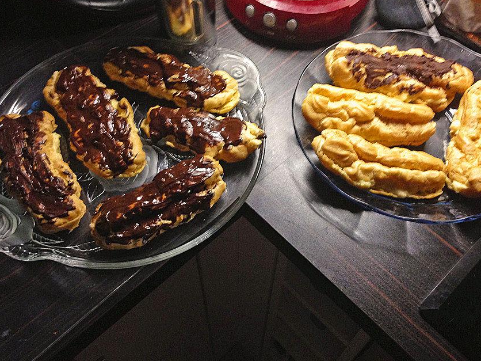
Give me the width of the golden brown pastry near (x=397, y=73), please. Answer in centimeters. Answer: 4.3 centimeters wide.
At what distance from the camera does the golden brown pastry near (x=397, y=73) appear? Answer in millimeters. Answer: Maybe 542 millimeters.
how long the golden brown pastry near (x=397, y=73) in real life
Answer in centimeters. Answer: Estimated 13.5 centimeters.
